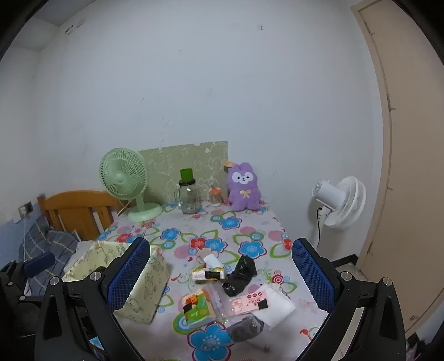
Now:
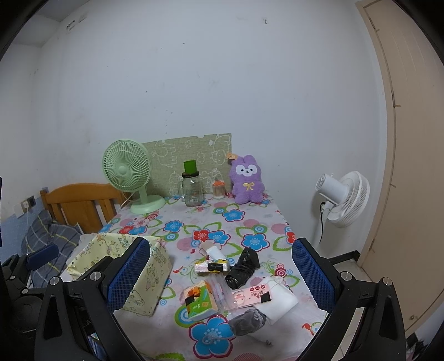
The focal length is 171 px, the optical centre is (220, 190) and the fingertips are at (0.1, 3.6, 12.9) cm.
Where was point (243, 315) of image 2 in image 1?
[241, 322]
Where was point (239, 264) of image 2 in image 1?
[236, 272]
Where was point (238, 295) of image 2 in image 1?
[236, 302]
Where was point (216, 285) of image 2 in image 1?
[213, 293]
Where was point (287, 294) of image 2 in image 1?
[284, 301]
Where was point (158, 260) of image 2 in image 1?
[156, 268]
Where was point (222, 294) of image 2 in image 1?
[219, 301]
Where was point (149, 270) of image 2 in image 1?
[147, 279]
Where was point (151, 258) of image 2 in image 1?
[149, 266]
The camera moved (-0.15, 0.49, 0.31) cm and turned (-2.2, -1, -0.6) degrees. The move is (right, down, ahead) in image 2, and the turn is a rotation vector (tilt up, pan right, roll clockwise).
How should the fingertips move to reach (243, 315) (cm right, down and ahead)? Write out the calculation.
Same point in image 1: (241, 322)
Lens distortion: too large to triangulate
Depth ≈ 21.5 cm
Right of the camera ≈ 3.6 cm
Down from the camera ≈ 19.7 cm
From the fingertips = (right, down, depth) - fingertips = (3.6, 19.7, 21.5) - (0.1, 3.6, 12.9) = (3.5, 16.1, 8.6) cm
Between the fingers? no
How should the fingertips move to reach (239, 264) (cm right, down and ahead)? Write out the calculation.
Same point in image 1: (236, 272)
Lens distortion: small
Without the rotation = (236, 272) rotated by (2.2, 1, 0.6) degrees = (238, 264)
Disparity in x = 238 - 239 = -1 px, too small to triangulate
Depth ≈ 35.3 cm
Right of the camera ≈ 4.2 cm
Down from the camera ≈ 16.5 cm
From the fingertips = (right, down, depth) - fingertips = (4.2, 16.5, 35.3) - (0.1, 3.6, 12.9) = (4.1, 12.9, 22.4) cm
Between the fingers? no
